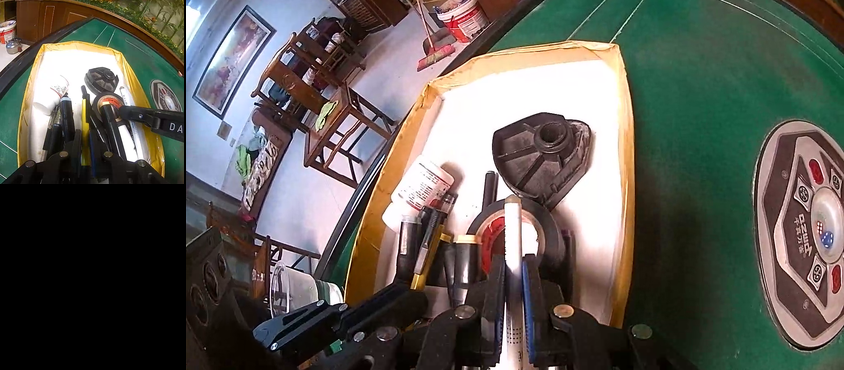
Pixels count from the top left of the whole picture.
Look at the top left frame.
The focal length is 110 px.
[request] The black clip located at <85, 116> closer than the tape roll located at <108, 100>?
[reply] Yes.
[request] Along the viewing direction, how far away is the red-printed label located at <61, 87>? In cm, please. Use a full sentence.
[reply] The red-printed label located at <61, 87> appears at a camera distance of 15.1 centimetres.
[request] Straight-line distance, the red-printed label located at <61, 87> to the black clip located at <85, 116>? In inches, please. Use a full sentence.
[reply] Measured in 3D, the distance from the red-printed label located at <61, 87> to the black clip located at <85, 116> is 2.2 inches.
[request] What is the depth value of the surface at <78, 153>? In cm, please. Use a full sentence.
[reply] Measured from the camera, the surface at <78, 153> is 7.6 centimetres away.
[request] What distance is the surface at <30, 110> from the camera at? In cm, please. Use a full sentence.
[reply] The depth of the surface at <30, 110> is 14.0 centimetres.
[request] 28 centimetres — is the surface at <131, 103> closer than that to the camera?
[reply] Yes.
